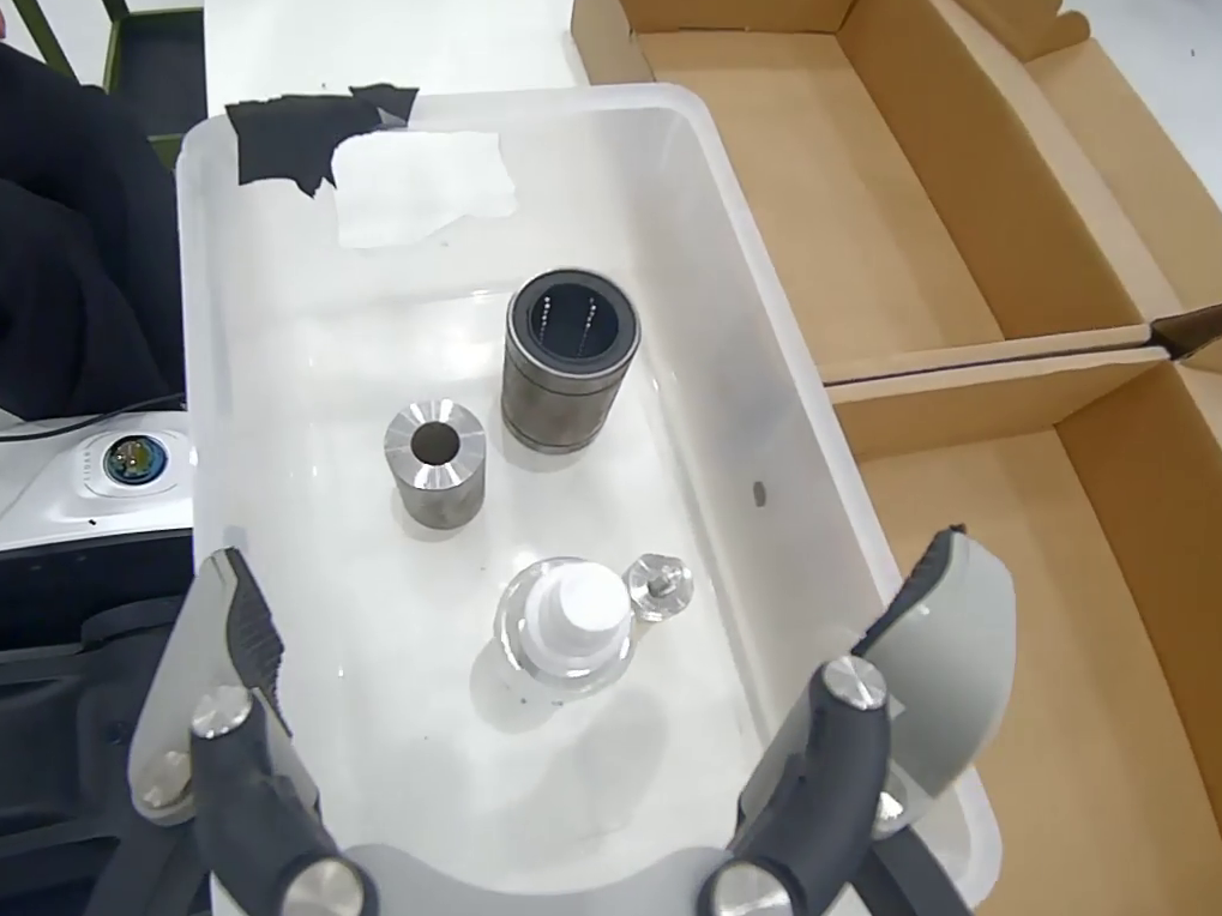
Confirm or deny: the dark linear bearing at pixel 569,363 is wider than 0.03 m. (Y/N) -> Y
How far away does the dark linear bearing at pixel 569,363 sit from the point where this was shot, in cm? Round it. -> The camera is 21 cm from the dark linear bearing at pixel 569,363.
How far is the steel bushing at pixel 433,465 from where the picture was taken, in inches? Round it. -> It's about 9 in away.
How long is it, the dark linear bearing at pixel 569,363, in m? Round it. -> It's 0.08 m long.
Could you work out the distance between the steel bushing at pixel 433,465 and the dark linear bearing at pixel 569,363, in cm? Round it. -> approx 7 cm
